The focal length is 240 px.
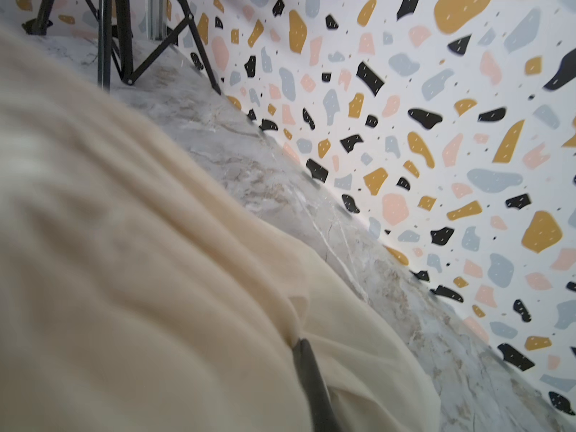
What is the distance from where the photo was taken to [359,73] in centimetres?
40.4

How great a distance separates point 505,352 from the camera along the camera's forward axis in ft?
1.43

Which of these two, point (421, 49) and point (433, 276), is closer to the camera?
point (421, 49)

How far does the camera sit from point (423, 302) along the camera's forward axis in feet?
1.39

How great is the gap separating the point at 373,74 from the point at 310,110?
128 millimetres

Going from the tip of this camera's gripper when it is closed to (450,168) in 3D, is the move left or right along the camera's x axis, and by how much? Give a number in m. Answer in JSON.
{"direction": "right", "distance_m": 0.257}

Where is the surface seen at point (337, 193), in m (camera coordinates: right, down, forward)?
(0.105, -0.044, 0.516)

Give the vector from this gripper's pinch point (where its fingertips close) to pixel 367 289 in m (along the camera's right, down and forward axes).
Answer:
(0.128, 0.061, 0.299)

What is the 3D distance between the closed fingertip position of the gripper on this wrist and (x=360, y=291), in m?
0.32

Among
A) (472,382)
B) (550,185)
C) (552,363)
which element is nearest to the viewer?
(550,185)

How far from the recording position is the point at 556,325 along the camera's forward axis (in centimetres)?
37.6

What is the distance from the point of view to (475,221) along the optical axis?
1.276 ft

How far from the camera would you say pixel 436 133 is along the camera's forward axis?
37.5 centimetres

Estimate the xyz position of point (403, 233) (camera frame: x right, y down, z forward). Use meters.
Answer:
(0.223, 0.032, 0.465)

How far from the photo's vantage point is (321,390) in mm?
68

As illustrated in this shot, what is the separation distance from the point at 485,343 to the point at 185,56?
2.822ft

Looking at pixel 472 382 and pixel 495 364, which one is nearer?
pixel 472 382

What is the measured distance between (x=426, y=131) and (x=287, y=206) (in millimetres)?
252

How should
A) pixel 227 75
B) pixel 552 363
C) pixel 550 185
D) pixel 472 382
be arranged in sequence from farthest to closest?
pixel 227 75 → pixel 552 363 → pixel 472 382 → pixel 550 185

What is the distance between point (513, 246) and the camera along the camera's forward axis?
1.217 feet

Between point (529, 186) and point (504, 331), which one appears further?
point (504, 331)

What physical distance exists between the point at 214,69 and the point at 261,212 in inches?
15.03

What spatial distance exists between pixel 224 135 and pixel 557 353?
67.2 centimetres

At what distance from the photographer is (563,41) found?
27.2cm

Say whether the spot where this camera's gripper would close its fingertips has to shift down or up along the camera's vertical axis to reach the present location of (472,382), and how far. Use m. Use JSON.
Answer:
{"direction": "down", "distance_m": 0.189}

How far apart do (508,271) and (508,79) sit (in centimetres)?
27.2

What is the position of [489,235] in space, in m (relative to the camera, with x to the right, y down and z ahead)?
(0.325, 0.029, 0.385)
